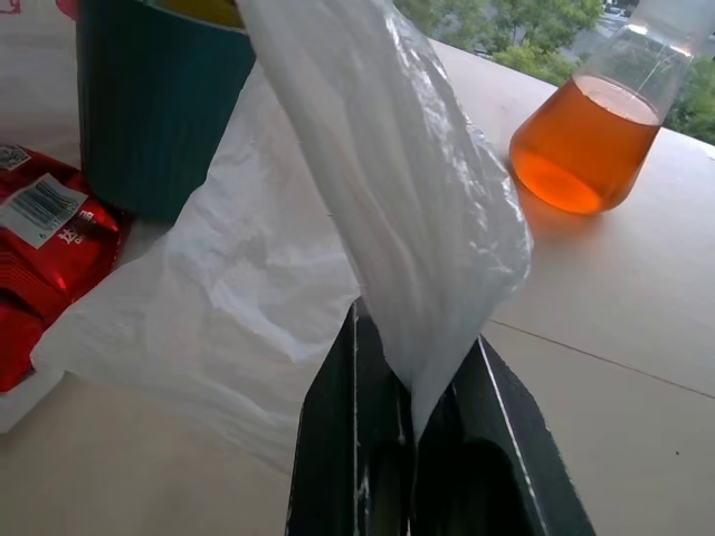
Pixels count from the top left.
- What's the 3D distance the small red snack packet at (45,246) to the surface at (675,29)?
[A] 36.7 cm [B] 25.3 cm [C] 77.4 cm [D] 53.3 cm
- [A]
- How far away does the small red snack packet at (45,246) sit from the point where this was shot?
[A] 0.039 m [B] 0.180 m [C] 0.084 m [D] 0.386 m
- [B]
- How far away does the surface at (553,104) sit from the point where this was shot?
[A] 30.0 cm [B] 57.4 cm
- [A]
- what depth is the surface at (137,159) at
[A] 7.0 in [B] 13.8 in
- [A]
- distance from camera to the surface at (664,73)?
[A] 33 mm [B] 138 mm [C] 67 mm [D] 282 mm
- [D]
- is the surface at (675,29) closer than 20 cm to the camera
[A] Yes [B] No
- [B]
